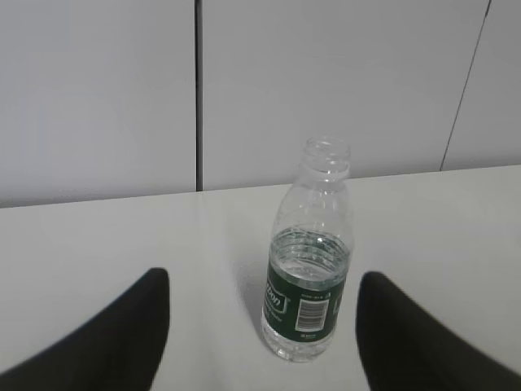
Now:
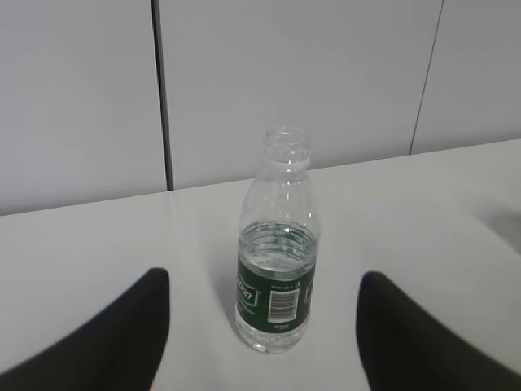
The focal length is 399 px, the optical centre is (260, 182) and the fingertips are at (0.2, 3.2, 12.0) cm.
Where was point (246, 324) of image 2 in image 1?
[272, 330]
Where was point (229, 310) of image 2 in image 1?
[254, 315]
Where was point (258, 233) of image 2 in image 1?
[289, 240]
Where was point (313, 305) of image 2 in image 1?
[338, 317]
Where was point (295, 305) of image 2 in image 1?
[323, 315]
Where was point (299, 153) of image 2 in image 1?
[338, 164]
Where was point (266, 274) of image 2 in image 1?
[297, 282]
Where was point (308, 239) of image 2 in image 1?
[340, 251]
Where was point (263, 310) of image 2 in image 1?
[291, 318]
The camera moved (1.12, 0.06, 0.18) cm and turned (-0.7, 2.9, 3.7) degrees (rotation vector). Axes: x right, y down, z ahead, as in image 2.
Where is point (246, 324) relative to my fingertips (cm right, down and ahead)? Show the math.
Same point in image 1: (272, 330)
Lens distortion: small
Without the rotation = (272, 330) rotated by (0.7, -2.9, -3.7) degrees = (261, 324)
Shift in x = 261 − 246 = 15 px
Pixels from centre = 261 − 260 = 1 px
Depth = (focal length × move right − pixels from centre × move ahead) / shift = (399 × 1.12 − 1 × 0.18) / 15 = (446.88 − 0.18) / 15 = 446.7 / 15 = 29.8 cm
Right of the camera = (x − centre x) × depth / focal length = (246 − 260) × 29.8 / 399 = -1.0 cm
Down from the camera = (y − centre y) × depth / focal length = (324 − 182) × 29.8 / 399 = 10.6 cm
From the fingertips = (right, down, depth) − fingertips = (-1.0, 10.6, 29.8) − (0.2, 3.2, 12.0) = (-1.2, 7.4, 17.8) cm
Would closing now pinch that exact spot? no
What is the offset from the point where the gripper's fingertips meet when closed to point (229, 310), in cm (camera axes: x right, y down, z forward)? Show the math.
Same point in image 1: (254, 315)
Lens distortion: small, but there's too little parallax to triangulate reliably
Depth ≈ 34.7 cm
Right of the camera = (x − centre x) × depth / focal length = (229 − 260) × 34.7 / 399 = -2.7 cm
Down from the camera = (y − centre y) × depth / focal length = (310 − 182) × 34.7 / 399 = 11.1 cm
From the fingertips = (right, down, depth) − fingertips = (-2.7, 11.1, 34.7) − (0.2, 3.2, 12.0) = (-2.9, 7.9, 22.7) cm
Would closing now pinch that exact spot? no
